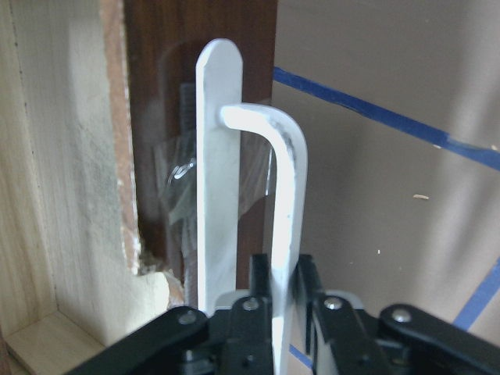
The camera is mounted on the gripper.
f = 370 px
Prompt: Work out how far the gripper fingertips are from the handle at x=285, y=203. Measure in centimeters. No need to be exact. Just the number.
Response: 5

